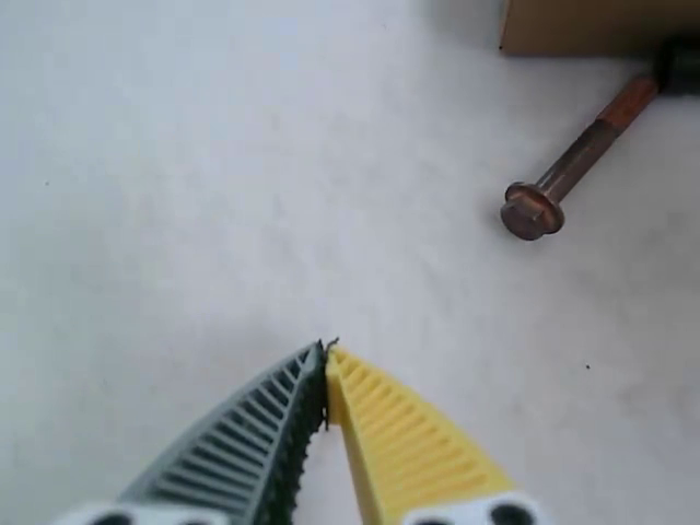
- The spot at (x=341, y=372) vs the spot at (x=666, y=288): is the first one nearer the camera?
- Yep
- In this image, which is closer: the spot at (x=370, y=467) or the spot at (x=566, y=259)?
- The spot at (x=370, y=467)
- From where the camera stands, is the spot at (x=476, y=59) or the spot at (x=549, y=270) closer?
- The spot at (x=549, y=270)
- Checking: how far is the spot at (x=515, y=62) from my camera right now? Don't use digits.
- Seven inches
- Distance from the spot at (x=341, y=372) to the spot at (x=515, y=62)? Don't use digits.
- Five inches
